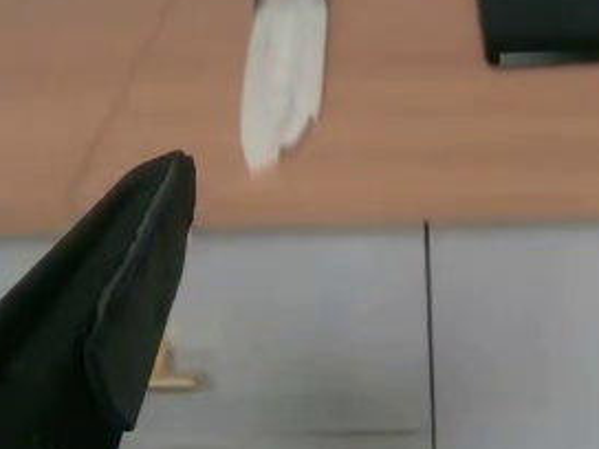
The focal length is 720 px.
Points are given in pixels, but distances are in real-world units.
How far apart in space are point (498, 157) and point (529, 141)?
0.061 ft

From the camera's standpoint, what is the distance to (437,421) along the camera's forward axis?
49.1 centimetres

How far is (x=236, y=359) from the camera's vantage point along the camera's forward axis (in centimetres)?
43.6

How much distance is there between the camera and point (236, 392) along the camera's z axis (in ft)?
1.536

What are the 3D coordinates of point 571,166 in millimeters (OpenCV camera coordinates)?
(129, -28, 327)

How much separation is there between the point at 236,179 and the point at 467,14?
0.574 ft

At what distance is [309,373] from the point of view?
1.460 feet

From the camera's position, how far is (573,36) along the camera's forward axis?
1.244 ft

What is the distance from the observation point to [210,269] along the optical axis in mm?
366

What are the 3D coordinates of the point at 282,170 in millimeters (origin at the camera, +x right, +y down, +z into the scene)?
(-7, -26, 349)

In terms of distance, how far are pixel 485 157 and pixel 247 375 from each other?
204 millimetres

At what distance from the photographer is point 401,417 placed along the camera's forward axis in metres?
0.486

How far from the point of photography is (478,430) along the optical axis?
19.63 inches

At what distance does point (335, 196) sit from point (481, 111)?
9.0 centimetres

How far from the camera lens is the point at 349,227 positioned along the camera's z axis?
331 millimetres

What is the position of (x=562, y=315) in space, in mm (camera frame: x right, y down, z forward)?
(143, 50, 379)

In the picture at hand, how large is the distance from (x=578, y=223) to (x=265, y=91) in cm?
17.0

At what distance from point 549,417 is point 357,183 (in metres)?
0.251
